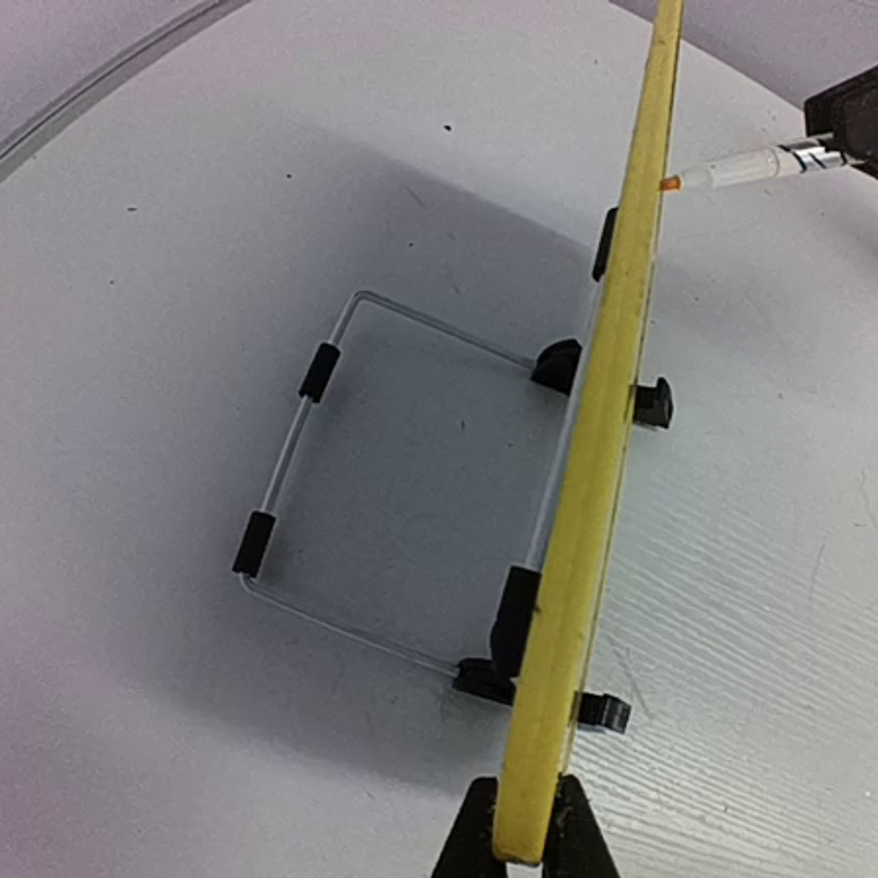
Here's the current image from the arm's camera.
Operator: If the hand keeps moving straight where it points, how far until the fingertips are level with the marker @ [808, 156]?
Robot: 4.8 in.
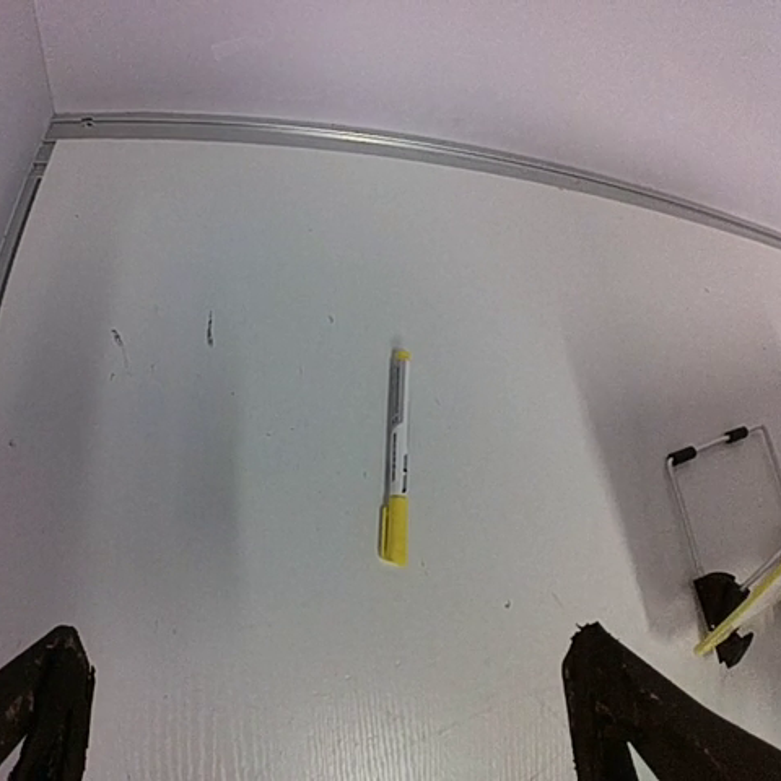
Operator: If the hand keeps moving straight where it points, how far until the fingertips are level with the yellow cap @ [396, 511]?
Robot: 7.8 in.
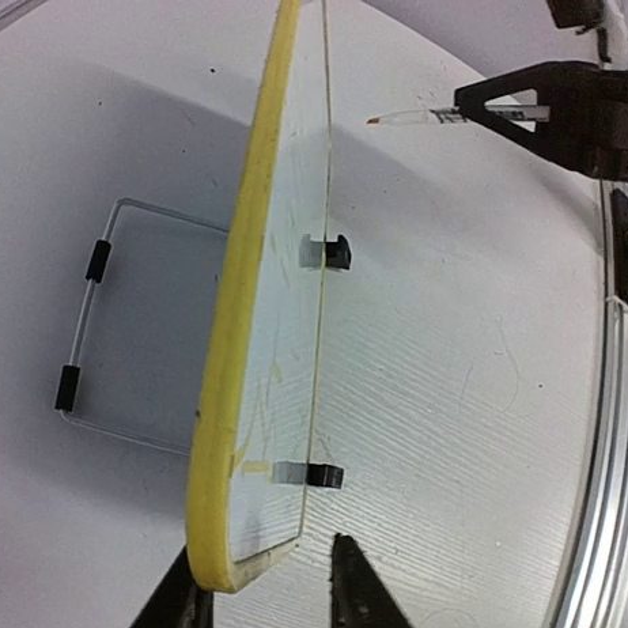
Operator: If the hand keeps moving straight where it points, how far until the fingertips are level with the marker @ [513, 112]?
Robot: 7.8 in.
